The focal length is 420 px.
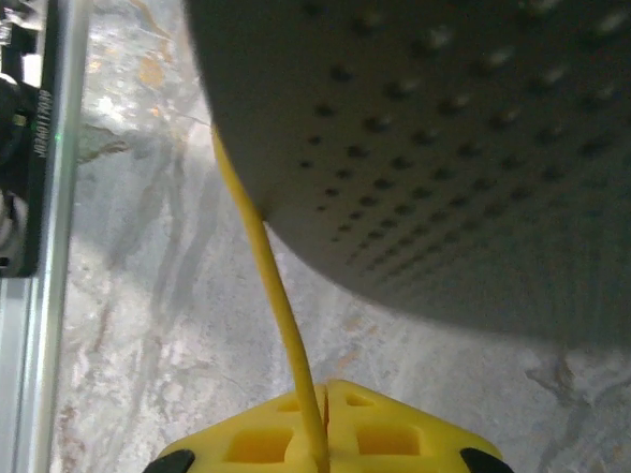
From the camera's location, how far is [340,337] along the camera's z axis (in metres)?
0.187

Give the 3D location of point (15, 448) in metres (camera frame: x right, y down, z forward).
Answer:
(-0.184, 0.130, 0.255)

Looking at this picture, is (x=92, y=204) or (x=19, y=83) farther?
(x=19, y=83)

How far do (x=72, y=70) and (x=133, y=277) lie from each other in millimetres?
151

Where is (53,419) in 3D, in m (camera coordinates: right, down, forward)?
(-0.155, 0.109, 0.246)

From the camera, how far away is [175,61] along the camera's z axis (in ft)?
0.804

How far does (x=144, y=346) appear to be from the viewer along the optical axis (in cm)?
22.7

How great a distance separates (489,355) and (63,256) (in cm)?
24.7

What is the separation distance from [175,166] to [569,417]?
219mm

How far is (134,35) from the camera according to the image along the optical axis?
0.261m

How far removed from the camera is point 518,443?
0.156 m

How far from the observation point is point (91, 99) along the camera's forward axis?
0.268m

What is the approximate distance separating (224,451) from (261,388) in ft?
0.462

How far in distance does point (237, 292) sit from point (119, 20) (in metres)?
0.194

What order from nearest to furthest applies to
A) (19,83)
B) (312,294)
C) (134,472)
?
(312,294), (134,472), (19,83)

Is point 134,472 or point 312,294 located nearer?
point 312,294

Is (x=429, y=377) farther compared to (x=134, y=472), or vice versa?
(x=134, y=472)

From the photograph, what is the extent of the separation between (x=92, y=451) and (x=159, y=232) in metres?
0.128

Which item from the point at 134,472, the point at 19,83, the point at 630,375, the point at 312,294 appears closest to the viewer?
the point at 630,375

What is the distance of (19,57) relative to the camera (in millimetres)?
291

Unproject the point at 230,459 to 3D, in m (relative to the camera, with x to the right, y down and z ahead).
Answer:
(-0.013, 0.035, 0.064)

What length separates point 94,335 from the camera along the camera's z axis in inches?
9.53

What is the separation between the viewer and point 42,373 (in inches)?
10.00
